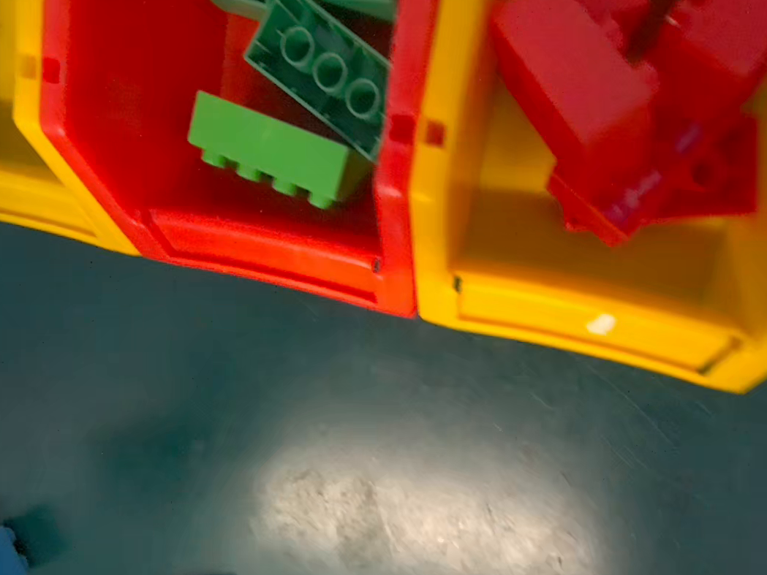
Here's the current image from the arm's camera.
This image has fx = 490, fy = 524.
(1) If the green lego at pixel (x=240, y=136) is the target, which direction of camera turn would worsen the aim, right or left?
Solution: right
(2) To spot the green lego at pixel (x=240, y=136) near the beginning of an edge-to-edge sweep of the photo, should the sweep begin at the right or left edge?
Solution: left
